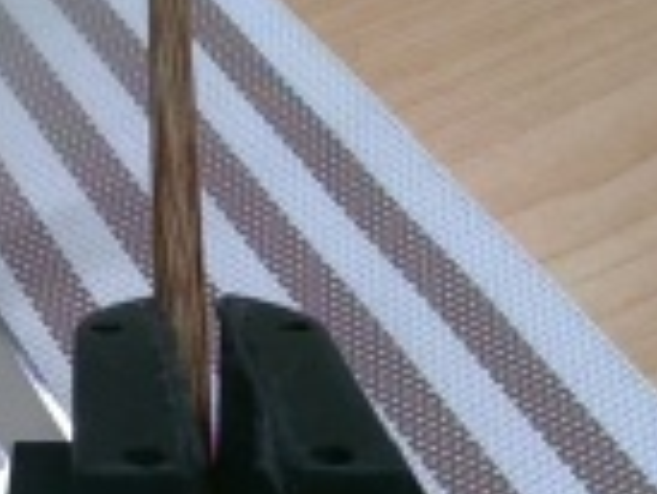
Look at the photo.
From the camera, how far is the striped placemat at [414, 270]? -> It's about 8.6 in away.
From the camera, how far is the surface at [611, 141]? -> It's about 9.9 in away.
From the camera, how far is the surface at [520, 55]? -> It's about 10.4 in away.
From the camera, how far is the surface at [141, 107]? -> It's about 9.1 in away.
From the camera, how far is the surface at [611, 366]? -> It's about 8.4 in away.
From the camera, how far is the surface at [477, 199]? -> It's about 9.2 in away.
